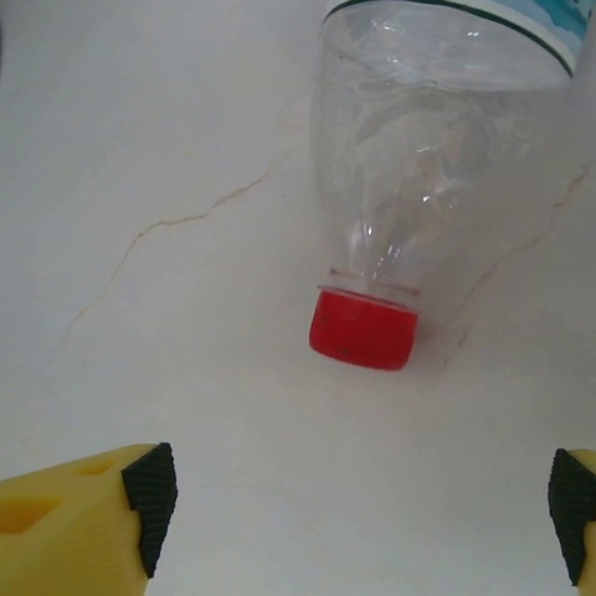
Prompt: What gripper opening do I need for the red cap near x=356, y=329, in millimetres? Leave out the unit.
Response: 20

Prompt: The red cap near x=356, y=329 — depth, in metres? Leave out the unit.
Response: 0.138

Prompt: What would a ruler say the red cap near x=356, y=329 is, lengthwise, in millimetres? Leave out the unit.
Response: 30

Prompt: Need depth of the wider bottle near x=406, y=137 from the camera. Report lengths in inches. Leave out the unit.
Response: 5.8

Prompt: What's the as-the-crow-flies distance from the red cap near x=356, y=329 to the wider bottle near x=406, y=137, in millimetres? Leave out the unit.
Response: 60

